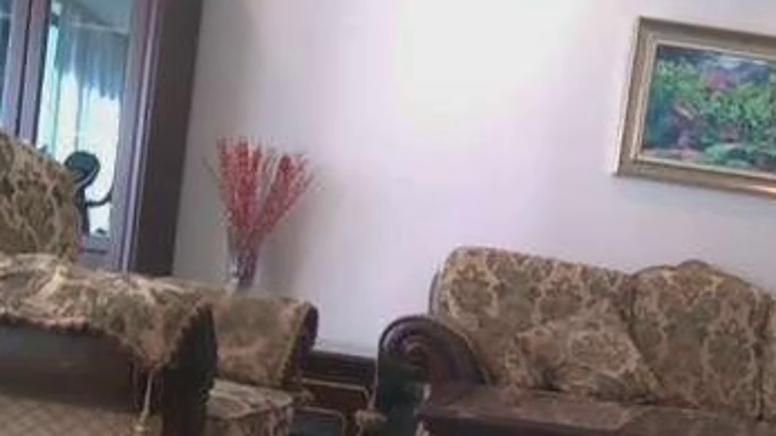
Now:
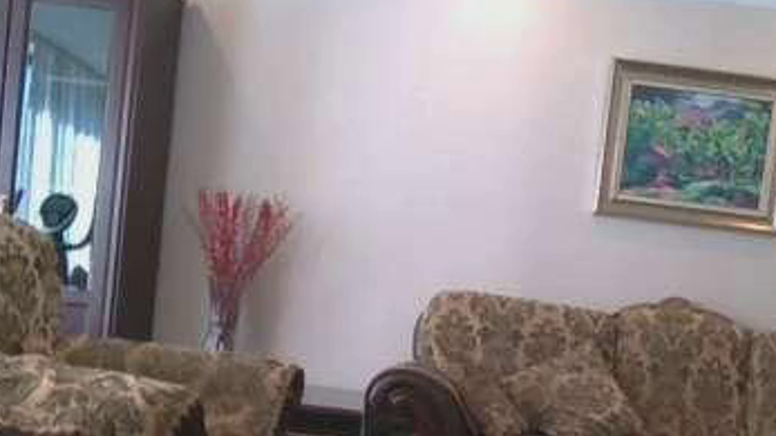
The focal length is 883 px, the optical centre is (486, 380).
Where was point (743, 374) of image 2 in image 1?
[761, 337]
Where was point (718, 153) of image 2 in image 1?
[742, 115]
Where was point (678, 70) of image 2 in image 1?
[704, 30]
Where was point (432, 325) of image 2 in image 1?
[449, 280]
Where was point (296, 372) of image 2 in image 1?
[310, 309]
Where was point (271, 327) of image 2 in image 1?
[289, 280]
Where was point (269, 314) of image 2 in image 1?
[287, 268]
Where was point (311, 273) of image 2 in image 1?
[330, 228]
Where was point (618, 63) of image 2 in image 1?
[643, 23]
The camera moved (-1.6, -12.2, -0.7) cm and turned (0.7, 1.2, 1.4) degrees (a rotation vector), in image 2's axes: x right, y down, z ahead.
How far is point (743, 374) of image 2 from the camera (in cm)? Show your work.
Match in image 1: (761, 337)
Lens distortion: small
Without the rotation = (761, 337) rotated by (-0.7, -1.2, -1.4) degrees = (740, 342)
Disparity in y = 342 - 374 = -32 px
Pixels from centre = 342 - 380 = -38 px
Depth = (focal length * move down - pixels from centre * move ahead) / disparity = (883 * (-12.2) - (-38) * (-0.7)) / (-32) = (-10772.6 - 26.6) / (-32) = -10799.2 / (-32) = 337.5 cm
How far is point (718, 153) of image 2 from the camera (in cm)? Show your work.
Match in image 1: (742, 115)
Lens distortion: small
Without the rotation = (742, 115) rotated by (-0.7, -1.2, -1.4) degrees = (715, 122)
Disparity in y = 122 - 153 = -31 px
Pixels from centre = 122 - 380 = -258 px
Depth = (focal length * move down - pixels from centre * move ahead) / disparity = (883 * (-12.2) - (-258) * (-0.7)) / (-31) = (-10772.6 - 180.6) / (-31) = -10953.2 / (-31) = 353.3 cm
